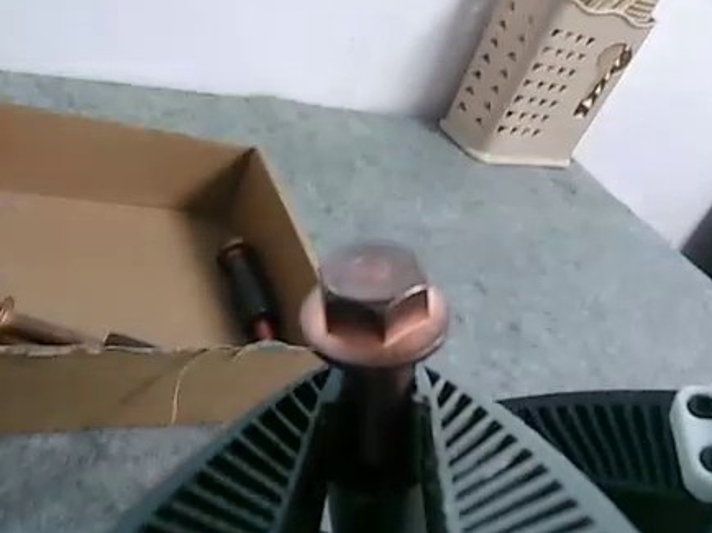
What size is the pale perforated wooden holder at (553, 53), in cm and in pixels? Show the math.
Physical size ≈ 15.4 cm
Edges: (504, 163), (580, 3)
Size in pixels = √((580 - 504)² + (163 - 3)²) = 177 px
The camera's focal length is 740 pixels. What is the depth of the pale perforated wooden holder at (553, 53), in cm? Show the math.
Depth = focal length · physical size / size in pixels = 740 · 15.4 / 177 = 64.4 cm
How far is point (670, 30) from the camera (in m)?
0.84
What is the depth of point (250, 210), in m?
0.41
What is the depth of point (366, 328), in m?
0.10
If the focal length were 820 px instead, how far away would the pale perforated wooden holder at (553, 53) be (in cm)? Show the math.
Depth = focal length · physical size / size in pixels = 820 · 15.4 / 177 = 71.3 cm
